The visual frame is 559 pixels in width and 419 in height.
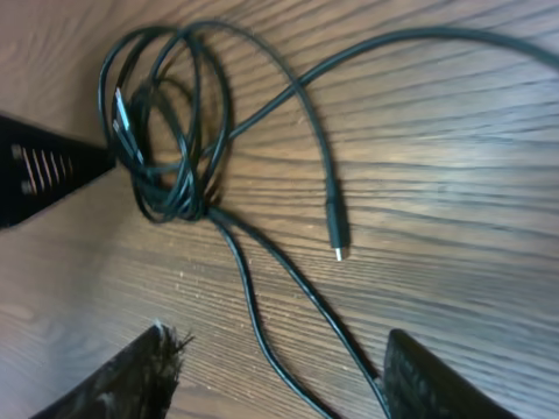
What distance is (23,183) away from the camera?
214 millimetres

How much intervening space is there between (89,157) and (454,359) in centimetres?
24.1

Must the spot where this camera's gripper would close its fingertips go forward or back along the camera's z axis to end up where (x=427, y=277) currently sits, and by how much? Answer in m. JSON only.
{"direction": "forward", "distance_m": 0.074}

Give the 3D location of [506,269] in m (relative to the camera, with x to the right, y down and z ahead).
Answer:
(0.092, 0.024, 0.151)

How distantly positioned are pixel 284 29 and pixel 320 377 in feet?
0.621

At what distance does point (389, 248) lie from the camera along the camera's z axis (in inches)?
7.02

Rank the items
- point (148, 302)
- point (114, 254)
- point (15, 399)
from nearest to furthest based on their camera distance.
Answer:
point (148, 302) → point (114, 254) → point (15, 399)

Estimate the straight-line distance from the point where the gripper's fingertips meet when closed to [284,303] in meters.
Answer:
0.123

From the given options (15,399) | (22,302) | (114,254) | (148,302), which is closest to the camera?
(148,302)

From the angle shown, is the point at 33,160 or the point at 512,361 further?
the point at 33,160

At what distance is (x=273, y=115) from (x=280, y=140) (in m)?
0.014

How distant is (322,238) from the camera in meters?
0.199

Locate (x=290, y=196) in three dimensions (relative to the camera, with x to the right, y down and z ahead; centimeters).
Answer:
(0.6, -0.7, 20.7)

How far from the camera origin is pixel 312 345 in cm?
20.9

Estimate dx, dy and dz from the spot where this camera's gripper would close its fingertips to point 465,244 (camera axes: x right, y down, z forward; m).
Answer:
(0.078, -0.019, 0.064)

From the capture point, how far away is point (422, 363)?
0.073 metres

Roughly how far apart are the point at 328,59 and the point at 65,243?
304 mm

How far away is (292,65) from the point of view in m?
0.198

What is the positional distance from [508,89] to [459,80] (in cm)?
1.9

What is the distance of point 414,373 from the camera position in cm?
7.6

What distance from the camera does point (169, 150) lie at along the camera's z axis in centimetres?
26.1

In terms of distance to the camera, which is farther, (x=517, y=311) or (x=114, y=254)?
(x=114, y=254)

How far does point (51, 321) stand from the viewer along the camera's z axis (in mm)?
393

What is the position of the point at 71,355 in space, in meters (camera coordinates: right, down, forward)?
(-0.205, 0.144, 0.374)

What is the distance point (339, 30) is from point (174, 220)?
162 millimetres

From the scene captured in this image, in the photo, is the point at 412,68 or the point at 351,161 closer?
the point at 412,68

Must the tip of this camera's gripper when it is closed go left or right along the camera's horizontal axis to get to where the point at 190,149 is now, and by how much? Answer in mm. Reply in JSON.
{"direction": "left", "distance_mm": 56}
